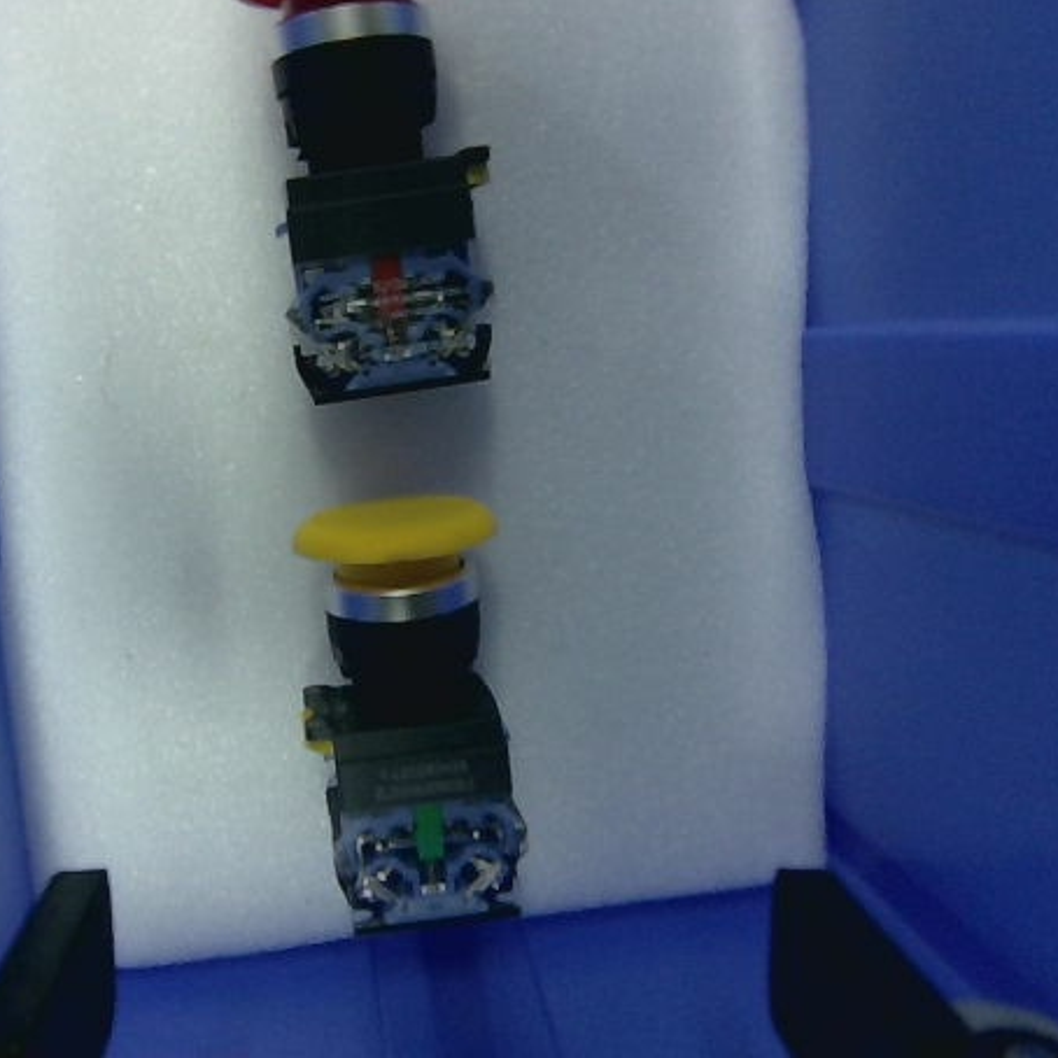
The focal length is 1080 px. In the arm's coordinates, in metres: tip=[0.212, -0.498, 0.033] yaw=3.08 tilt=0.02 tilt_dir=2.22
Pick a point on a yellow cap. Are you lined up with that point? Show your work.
Yellow cap: at (390, 532)
Where the gripper would land: (443, 847)
Offset right in the image ~ -0.008 m
Offset up in the image ~ 0.052 m
Image right, in the arm's axes = (cos(yaw), sin(yaw)) = (cos(3.08), sin(3.08)) = (-0.998, 0.062)
Image up, in the arm's axes = (-sin(yaw), cos(yaw)) = (-0.062, -0.998)
Move = offset right * image right + offset up * image up = -0.008 * (-0.998, 0.062) + 0.052 * (-0.062, -0.998) = (0.005, -0.052) m
Goal = tip + move = (0.212, -0.498) + (0.005, -0.052) = (0.217, -0.550) m
Length of the move = sqrt(0.005**2 + (-0.052)**2) = 0.052 m
Lined up (within 0.02 m)? 0.052 >= 0.02, so no
